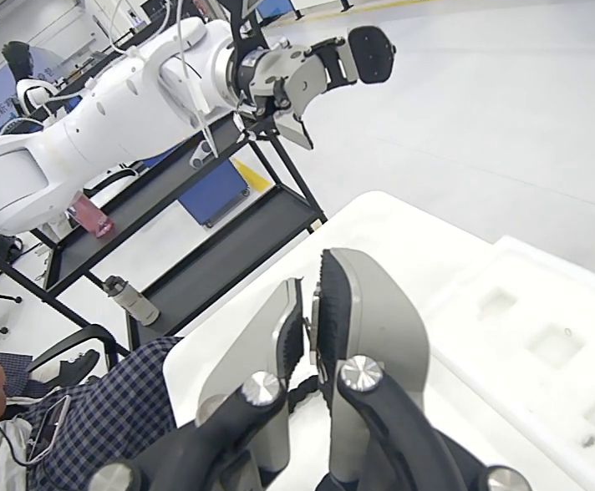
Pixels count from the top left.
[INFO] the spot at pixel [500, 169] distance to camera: 161.9 cm
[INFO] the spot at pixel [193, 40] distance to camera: 48.2 cm
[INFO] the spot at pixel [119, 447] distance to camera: 78.0 cm
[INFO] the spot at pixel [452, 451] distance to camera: 7.4 cm
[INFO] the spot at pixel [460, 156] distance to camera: 182.9 cm
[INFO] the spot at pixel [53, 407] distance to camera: 91.1 cm
